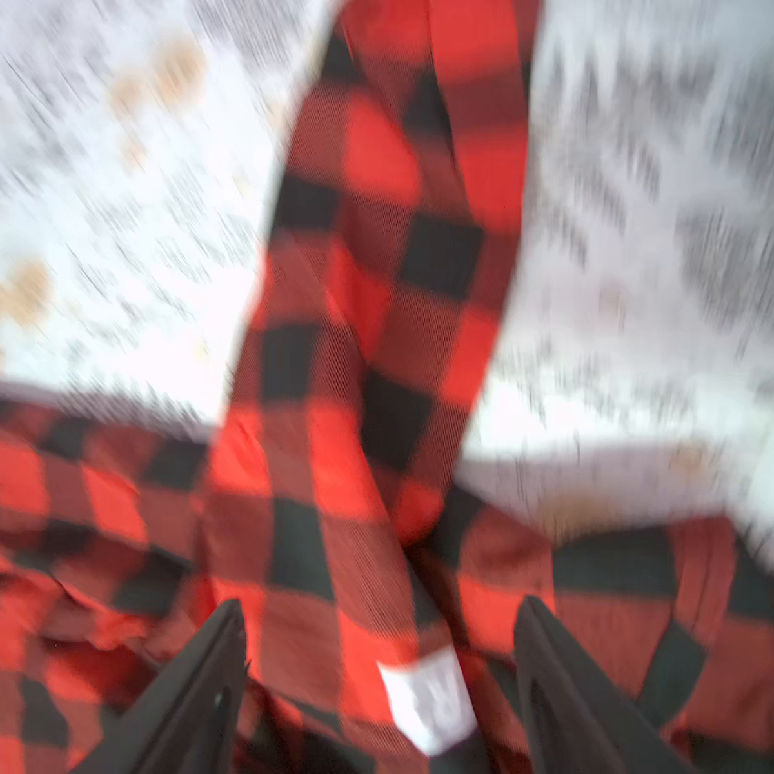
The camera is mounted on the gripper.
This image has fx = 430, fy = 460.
1. Homework: in the wrist camera image, how far above or below the gripper axis is the white label? No need to be exact. Don't use digits.
Down: nine centimetres.
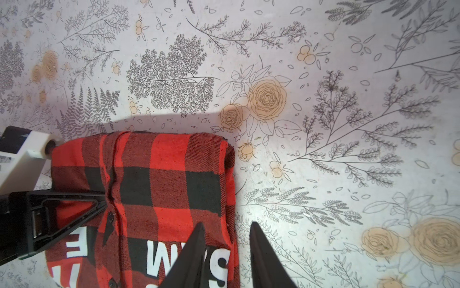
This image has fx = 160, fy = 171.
2. Homework: in the wrist camera image, how far above or below the gripper axis is the floral table cover seen at x=324, y=125? No need to be exact. Don't use digits.
Up: three centimetres.
